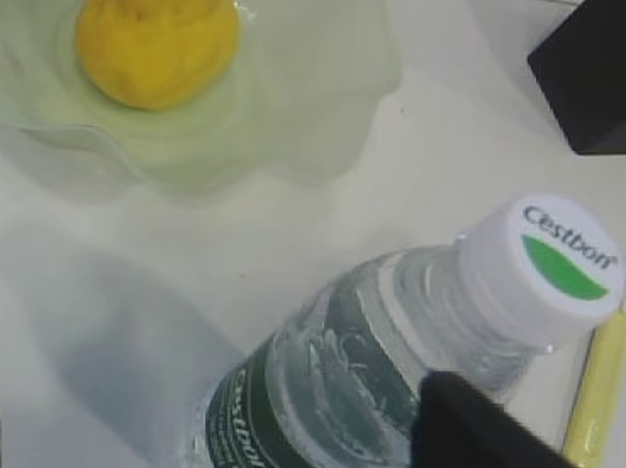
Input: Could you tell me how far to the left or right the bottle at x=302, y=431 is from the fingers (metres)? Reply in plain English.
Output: Taken left-right from the claw, the bottle at x=302, y=431 is located 0.03 m right.
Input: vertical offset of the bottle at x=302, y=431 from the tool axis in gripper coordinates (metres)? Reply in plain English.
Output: The up/down move of the end effector in its own frame that lines it up with the bottle at x=302, y=431 is 0.07 m down.
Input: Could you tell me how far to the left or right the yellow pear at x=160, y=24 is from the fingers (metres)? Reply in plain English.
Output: Taken left-right from the claw, the yellow pear at x=160, y=24 is located 0.02 m left.
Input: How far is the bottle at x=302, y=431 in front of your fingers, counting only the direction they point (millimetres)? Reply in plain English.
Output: To be level with the bottle at x=302, y=431, the gripper must still advance 100 mm.
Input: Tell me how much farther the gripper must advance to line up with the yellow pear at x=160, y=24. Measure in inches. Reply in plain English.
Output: The approach-axis offset between the TCP and the yellow pear at x=160, y=24 is 10 in.
